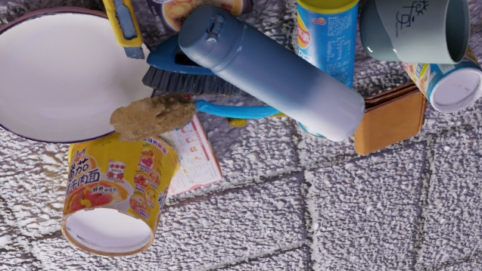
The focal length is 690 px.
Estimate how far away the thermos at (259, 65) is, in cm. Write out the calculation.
Opposite edges: (184, 20), (359, 123)
Physical size across the view ≈ 21.7 cm
Apparent size = sqrt((359 - 184)^2 + (123 - 20)^2) = 203 px
Distance from the camera = focal length * physical size / apparent size = 690 * 21.7 / 203 = 73.8 cm
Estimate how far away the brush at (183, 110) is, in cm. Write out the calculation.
Opposite edges: (119, 137), (276, 109)
Physical size across the view ≈ 18.8 cm
Apparent size = sqrt((276 - 119)^2 + (137 - 109)^2) = 159 px
Distance from the camera = focal length * physical size / apparent size = 690 * 18.8 / 159 = 81.6 cm
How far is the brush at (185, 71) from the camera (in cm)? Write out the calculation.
Opposite edges: (168, 38), (232, 95)
Physical size across the view ≈ 9.5 cm
Apparent size = sqrt((232 - 168)^2 + (95 - 38)^2) = 86 px
Distance from the camera = focal length * physical size / apparent size = 690 * 9.5 / 86 = 76.2 cm
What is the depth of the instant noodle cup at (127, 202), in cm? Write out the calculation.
Opposite edges: (114, 133), (114, 256)
Physical size across the view ≈ 14.8 cm
Apparent size = 256 - 133 = 123 px
Distance from the camera = focal length * physical size / apparent size = 690 * 14.8 / 123 = 83.0 cm
